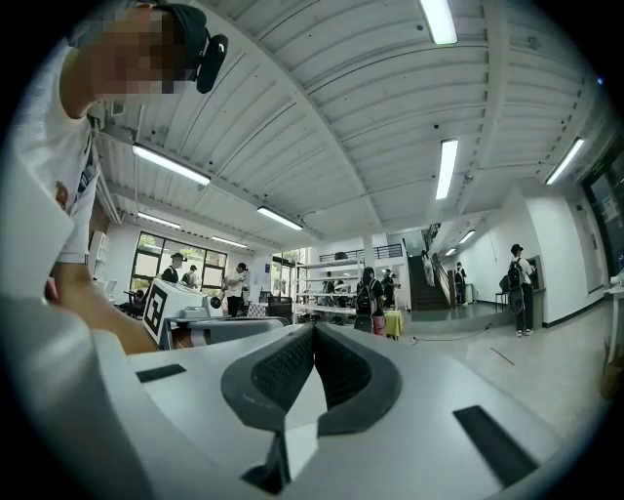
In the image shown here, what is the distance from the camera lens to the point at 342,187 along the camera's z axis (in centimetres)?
258.2

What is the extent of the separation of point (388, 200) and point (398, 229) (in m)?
1.080

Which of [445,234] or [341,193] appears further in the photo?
[445,234]

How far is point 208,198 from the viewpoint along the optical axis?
2.774m

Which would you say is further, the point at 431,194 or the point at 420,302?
the point at 420,302

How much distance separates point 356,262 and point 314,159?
8.848 feet

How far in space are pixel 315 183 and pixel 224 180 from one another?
168.5 centimetres

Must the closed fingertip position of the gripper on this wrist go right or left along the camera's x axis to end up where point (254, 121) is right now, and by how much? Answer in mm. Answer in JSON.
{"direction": "left", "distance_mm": 711}

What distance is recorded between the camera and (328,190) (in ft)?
8.890

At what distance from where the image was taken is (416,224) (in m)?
3.343

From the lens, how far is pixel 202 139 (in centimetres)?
147.1

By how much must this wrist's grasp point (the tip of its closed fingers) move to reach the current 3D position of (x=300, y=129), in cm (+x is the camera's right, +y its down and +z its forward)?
(-15.8, -157.7, 143.7)

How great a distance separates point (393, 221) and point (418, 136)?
2.499m

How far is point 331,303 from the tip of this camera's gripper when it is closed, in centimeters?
440.5

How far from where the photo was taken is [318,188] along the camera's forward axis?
266.9 centimetres

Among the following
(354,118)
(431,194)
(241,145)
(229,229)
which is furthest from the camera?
(229,229)

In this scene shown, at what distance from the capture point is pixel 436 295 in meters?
4.629

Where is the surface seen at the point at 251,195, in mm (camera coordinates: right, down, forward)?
(-1285, -1122, 2779)

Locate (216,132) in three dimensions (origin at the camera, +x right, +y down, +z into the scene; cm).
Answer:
(-128.7, -157.1, 143.1)

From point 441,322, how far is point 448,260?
4200 millimetres

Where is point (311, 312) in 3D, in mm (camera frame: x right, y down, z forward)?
(-77, 1954, 4496)

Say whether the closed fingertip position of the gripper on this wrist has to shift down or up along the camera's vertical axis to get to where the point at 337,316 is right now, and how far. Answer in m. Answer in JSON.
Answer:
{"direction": "down", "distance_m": 1.839}

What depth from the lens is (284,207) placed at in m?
3.271

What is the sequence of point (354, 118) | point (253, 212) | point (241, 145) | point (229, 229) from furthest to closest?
point (229, 229) > point (253, 212) > point (241, 145) > point (354, 118)

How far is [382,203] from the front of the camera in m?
3.050

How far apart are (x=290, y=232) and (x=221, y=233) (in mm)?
2371

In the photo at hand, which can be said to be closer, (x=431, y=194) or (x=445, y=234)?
(x=431, y=194)
